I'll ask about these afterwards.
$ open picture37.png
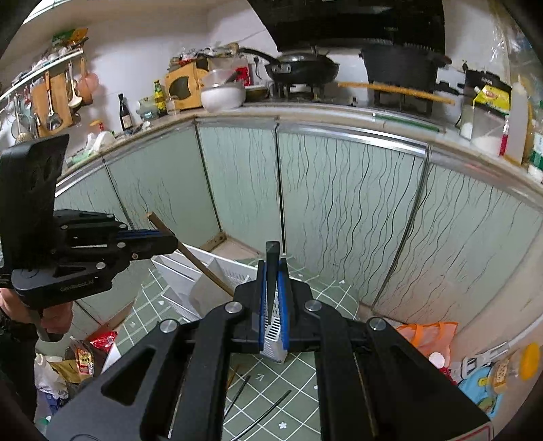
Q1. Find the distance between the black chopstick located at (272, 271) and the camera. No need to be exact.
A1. 11 centimetres

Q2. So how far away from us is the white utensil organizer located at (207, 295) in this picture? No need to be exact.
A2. 29 centimetres

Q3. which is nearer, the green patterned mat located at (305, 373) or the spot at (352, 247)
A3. the green patterned mat located at (305, 373)

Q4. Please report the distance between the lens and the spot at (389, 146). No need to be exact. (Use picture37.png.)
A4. 43 centimetres

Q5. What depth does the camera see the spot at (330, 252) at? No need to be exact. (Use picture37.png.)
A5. 74 centimetres

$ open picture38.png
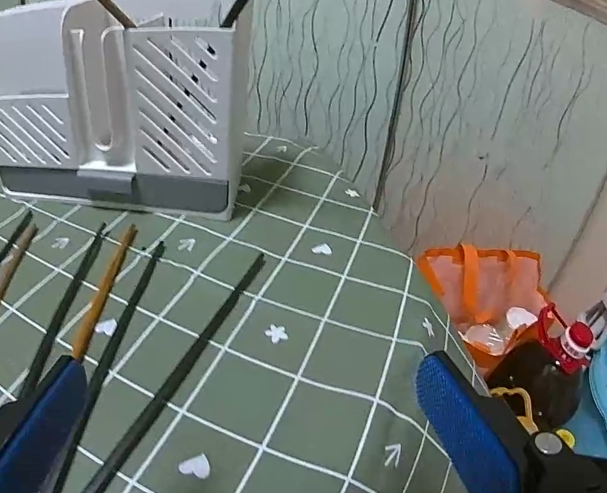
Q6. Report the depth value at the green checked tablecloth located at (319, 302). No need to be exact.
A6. 28 centimetres

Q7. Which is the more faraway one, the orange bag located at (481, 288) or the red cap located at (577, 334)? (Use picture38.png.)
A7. the orange bag

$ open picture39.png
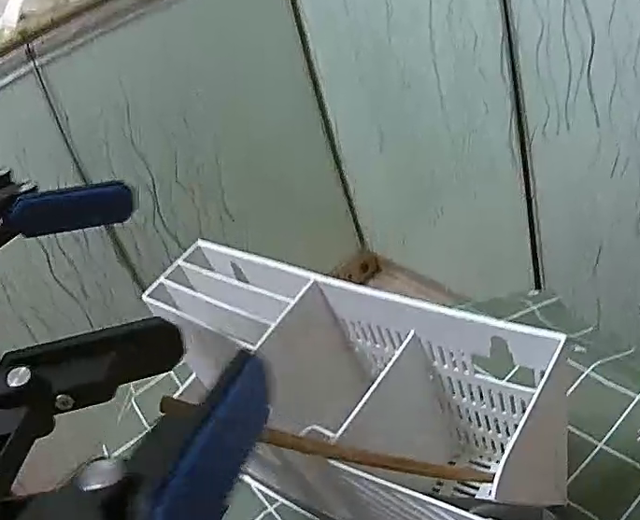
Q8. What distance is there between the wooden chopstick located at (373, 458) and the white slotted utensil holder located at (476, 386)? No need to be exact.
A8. 8 centimetres

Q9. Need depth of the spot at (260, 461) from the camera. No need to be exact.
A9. 34 centimetres

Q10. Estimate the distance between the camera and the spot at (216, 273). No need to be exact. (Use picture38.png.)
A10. 29 centimetres

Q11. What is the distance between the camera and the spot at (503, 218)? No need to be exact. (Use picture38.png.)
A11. 73 centimetres

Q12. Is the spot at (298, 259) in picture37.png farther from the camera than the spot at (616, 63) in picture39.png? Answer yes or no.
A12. yes

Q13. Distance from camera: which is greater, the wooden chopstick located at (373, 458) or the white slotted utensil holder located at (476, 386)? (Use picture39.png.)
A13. the white slotted utensil holder

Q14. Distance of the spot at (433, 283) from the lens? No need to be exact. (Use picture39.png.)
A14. 109 centimetres

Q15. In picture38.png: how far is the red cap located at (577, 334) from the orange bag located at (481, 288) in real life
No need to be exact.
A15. 20 centimetres

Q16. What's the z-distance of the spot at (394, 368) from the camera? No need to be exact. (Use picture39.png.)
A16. 28 centimetres

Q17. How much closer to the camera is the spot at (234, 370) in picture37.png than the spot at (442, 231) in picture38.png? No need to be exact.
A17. 47 centimetres

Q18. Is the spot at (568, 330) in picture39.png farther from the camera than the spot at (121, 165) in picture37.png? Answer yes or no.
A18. no

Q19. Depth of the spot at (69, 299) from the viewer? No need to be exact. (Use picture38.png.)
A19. 25 centimetres

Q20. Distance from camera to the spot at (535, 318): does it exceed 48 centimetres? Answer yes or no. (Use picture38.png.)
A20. yes

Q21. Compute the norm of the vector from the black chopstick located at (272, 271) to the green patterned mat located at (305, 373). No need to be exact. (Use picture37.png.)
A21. 32 centimetres

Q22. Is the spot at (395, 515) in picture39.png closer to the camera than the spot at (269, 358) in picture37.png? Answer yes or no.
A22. yes

